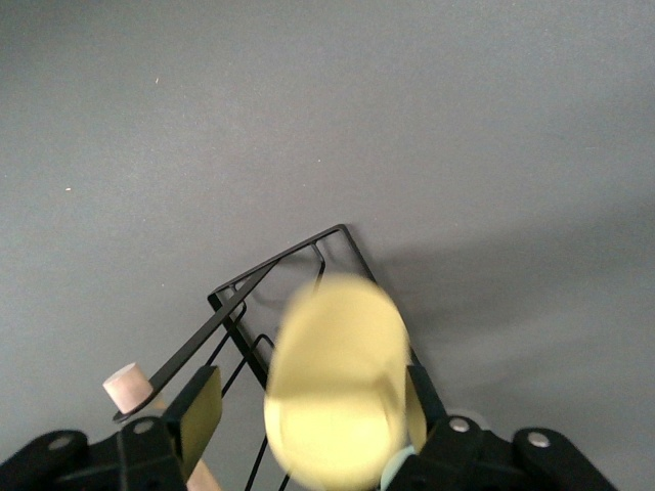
Q: Let me check the distance from the spot at x=78, y=358 to the spot at x=443, y=87. In millimeters, please. Digits only.
A: 409
Q: Looking at this photo, what's the depth of the spot at x=78, y=358, in millimeters? Digits only.
A: 387
Q: What depth would a depth sensor at the camera report for the spot at x=443, y=87, in millimeters? Digits only.
A: 262
Q: Which is closest to the camera between the spot at x=167, y=137 and the spot at x=536, y=92?
A: spot at x=536, y=92
Q: Let me check the distance from the spot at x=619, y=289 to the spot at x=167, y=137. In millimeters, please. Digits only.
A: 353
Q: Compute the depth of the spot at x=587, y=256 in camera coordinates. In millimeters, please. Digits only.
A: 276
